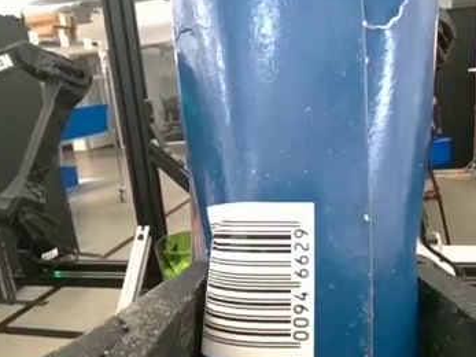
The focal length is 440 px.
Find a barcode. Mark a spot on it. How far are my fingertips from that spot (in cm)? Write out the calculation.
Where the fingertips would meet: at (302, 277), depth: about 10.9 cm
Barcode: at (258, 300), depth: about 8.2 cm
Forward = object depth - fingertip depth = 8.2 - 10.9 = -2.7 cm
Right of the fingertips: about -1.1 cm
Down from the fingertips: about 0.0 cm
Straight-line distance = sqrt(forward^2 + right^2 + down^2) = sqrt((-2.7)^2 + (-1.1)^2 + 0.0^2) = 2.9 cm
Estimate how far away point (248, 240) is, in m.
0.08
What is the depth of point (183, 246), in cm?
60.9
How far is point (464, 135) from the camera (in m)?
3.74
